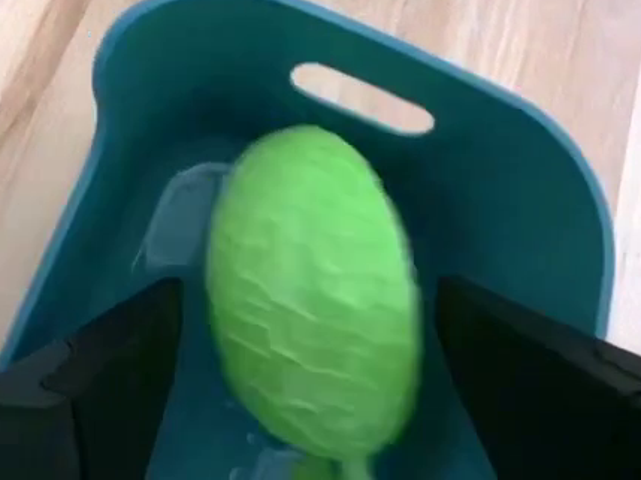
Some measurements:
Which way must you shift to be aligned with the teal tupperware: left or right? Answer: Right
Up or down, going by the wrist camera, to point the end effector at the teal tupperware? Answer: Up
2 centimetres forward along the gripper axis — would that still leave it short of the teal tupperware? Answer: No
